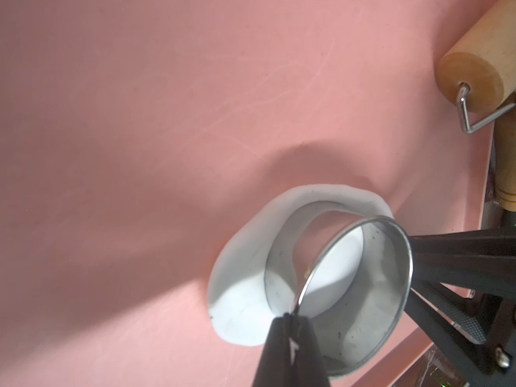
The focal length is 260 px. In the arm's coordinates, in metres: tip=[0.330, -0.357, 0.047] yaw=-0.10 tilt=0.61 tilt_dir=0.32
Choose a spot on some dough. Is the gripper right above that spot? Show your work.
Dough: at (238, 306)
Spot straight below the gripper: (261, 294)
Error right in the image ≈ -0.009 m
Error up in the image ≈ -0.005 m
Image right, in the arm's axes = (cos(yaw), sin(yaw)) = (cos(-0.10), sin(-0.10)) = (0.995, -0.100)
Image up, in the arm's axes = (-sin(yaw), cos(yaw)) = (0.100, 0.995)
Move = error right · image right + error up · image up = -0.009 · (0.995, -0.100) + (-0.005) · (0.100, 0.995) = (-0.009, -0.004) m
Goal = tip + move = (0.330, -0.357) + (-0.009, -0.004) = (0.321, -0.361) m
Distance to move = √((-0.009)² + (-0.004)²) = 0.010 m
Lined up (within 0.02 m)? 0.010 < 0.02, so yes
